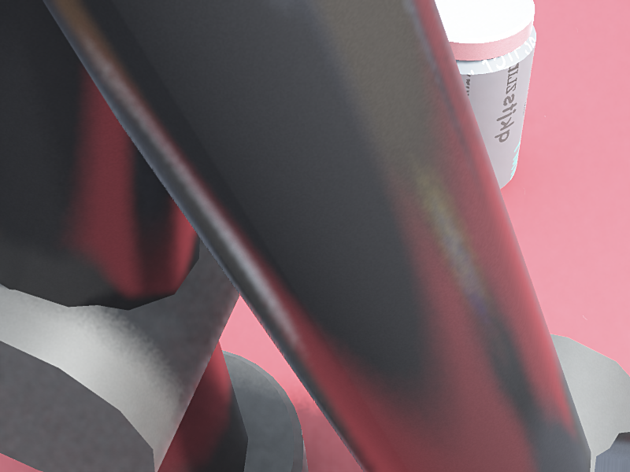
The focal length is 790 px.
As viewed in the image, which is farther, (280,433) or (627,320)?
(627,320)

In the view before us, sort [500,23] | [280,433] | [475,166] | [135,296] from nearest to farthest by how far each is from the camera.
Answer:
[475,166] → [135,296] → [280,433] → [500,23]

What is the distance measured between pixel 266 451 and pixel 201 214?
22.4cm

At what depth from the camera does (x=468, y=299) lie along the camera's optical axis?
18.2 cm

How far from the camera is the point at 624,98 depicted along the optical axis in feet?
1.850

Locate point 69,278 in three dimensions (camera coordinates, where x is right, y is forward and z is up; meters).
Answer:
(-0.065, 0.207, -0.011)

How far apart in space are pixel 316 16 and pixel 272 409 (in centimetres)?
27.5

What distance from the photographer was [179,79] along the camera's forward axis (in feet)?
0.448

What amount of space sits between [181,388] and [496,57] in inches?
10.70

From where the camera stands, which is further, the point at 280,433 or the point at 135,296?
the point at 280,433

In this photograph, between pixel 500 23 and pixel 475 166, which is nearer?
pixel 475 166

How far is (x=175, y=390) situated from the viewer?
24.0cm

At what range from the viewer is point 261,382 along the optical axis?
38.9 cm

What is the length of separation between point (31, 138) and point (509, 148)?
14.40 inches

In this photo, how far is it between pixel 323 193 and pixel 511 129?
13.52 inches

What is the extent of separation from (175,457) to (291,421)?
0.271 ft

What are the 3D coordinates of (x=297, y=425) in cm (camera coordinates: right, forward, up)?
(-0.8, 37.5, -9.0)

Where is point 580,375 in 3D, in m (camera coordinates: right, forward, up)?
(0.096, 0.284, -0.051)

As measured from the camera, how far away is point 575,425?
0.248 metres

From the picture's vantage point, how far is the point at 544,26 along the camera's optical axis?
0.631 meters

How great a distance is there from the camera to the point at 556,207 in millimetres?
499

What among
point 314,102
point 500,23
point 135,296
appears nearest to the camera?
point 314,102

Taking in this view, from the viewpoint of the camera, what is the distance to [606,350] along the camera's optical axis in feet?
1.399
